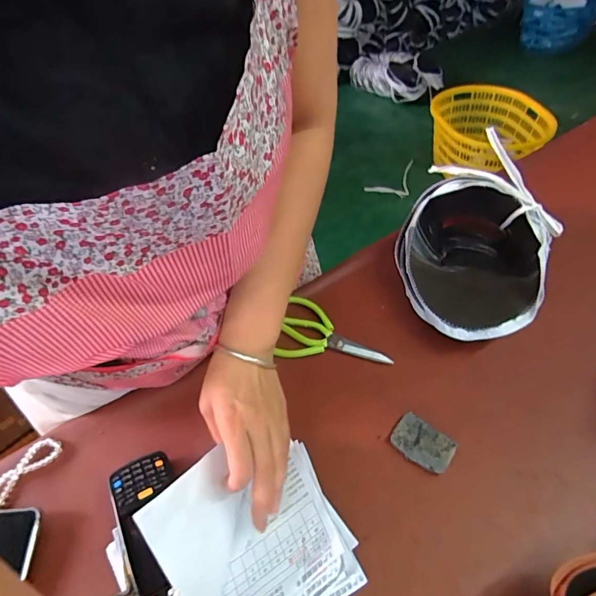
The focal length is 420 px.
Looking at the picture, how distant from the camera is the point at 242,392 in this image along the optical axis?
0.386 metres

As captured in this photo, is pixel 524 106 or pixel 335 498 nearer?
pixel 335 498

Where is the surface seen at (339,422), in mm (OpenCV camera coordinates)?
(52, 154, 512)

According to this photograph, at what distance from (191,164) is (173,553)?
0.321 metres

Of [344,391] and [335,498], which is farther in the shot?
[344,391]

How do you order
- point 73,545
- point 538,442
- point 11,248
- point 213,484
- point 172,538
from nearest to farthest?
1. point 11,248
2. point 172,538
3. point 213,484
4. point 73,545
5. point 538,442

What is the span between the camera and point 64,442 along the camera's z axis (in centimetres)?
50.5

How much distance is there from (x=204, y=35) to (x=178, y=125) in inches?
1.63

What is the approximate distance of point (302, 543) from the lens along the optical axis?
15.11 inches

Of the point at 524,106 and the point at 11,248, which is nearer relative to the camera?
the point at 11,248

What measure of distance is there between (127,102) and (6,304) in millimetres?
108

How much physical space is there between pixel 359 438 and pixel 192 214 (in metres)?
0.382

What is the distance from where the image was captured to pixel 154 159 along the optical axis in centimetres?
19.5

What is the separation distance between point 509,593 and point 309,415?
0.261 m

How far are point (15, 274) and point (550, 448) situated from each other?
1.806 ft

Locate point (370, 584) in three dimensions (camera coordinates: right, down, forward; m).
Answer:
(0.070, 0.277, 0.397)

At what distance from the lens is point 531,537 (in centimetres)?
42.0

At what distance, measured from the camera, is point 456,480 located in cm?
46.4

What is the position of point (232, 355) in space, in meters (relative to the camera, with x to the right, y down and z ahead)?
(-0.063, 0.056, 0.403)

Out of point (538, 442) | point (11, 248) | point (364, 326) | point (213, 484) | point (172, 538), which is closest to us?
point (11, 248)

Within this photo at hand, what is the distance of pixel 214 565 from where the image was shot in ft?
1.196

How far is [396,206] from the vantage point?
2.065 m

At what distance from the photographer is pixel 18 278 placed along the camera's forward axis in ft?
0.638
